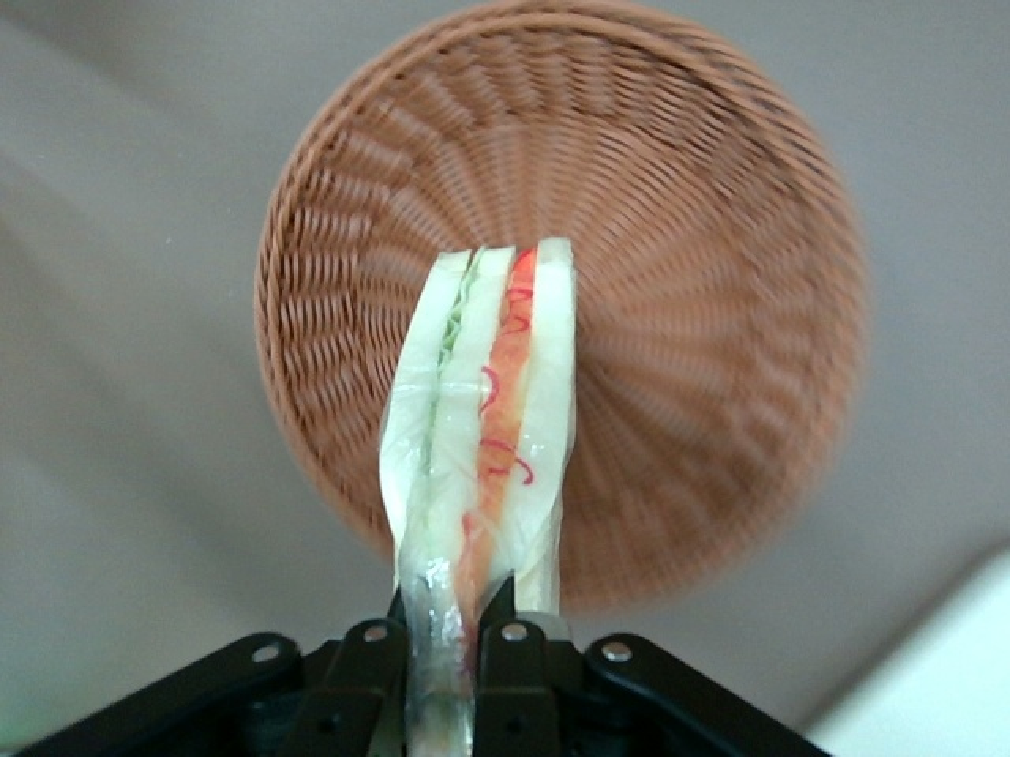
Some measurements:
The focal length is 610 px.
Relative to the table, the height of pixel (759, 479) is 4.4cm.
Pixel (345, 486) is 4.6cm above the table.
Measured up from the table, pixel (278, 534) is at 0.0cm.
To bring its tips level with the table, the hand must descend 19.8cm.
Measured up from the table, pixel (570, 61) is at 3.8cm.
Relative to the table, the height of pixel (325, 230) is 3.4cm.
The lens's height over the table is 34.4cm.
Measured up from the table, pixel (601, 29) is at 5.6cm.
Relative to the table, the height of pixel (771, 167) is 4.8cm.
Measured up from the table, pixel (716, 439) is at 2.0cm.
